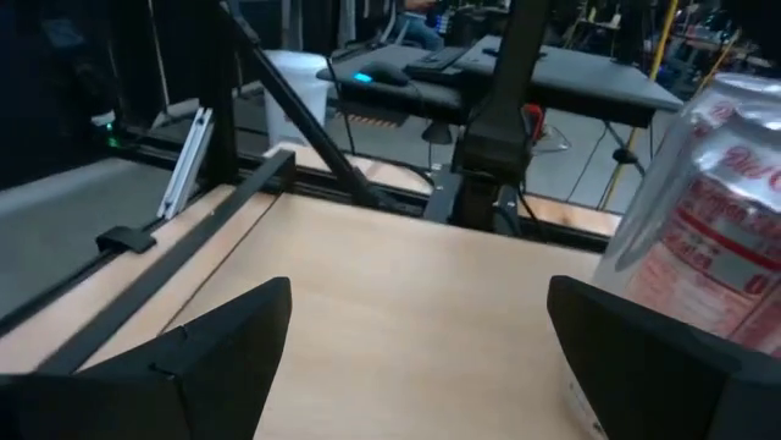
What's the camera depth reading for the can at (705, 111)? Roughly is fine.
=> 6 in
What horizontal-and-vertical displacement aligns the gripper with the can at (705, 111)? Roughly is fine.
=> right 5 in / up 2 in
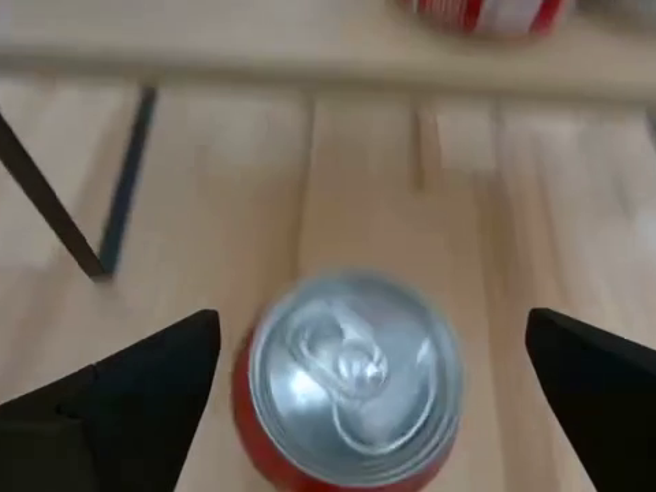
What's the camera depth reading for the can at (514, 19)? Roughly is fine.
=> 5 in
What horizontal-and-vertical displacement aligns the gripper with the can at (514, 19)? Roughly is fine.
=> right 2 in / up 3 in
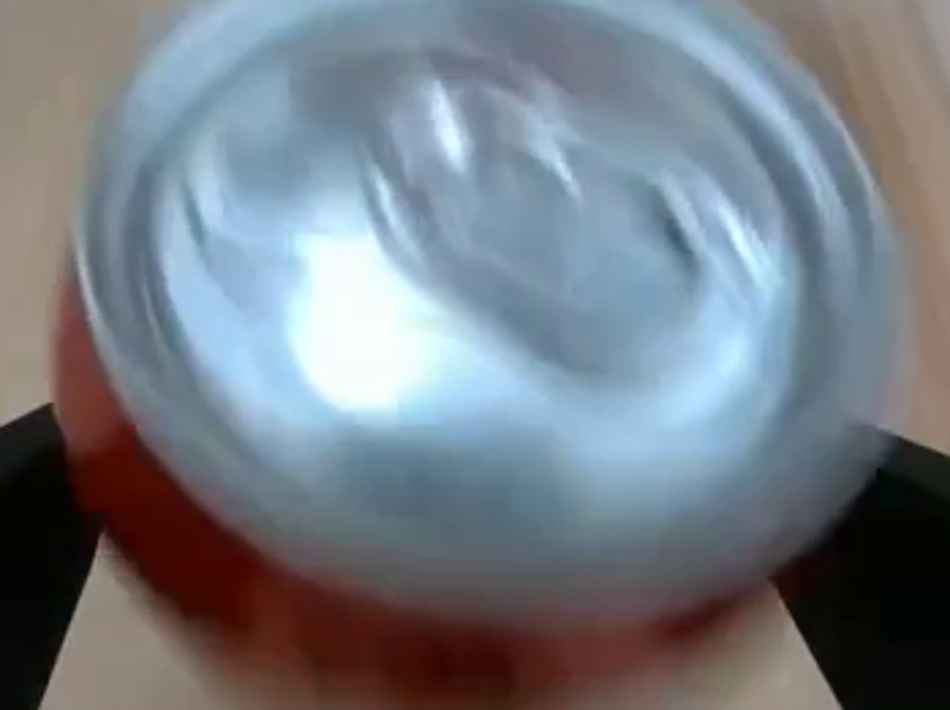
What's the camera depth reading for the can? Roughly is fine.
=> 3 in
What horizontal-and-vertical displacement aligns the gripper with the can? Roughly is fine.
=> right 0 in / up 1 in
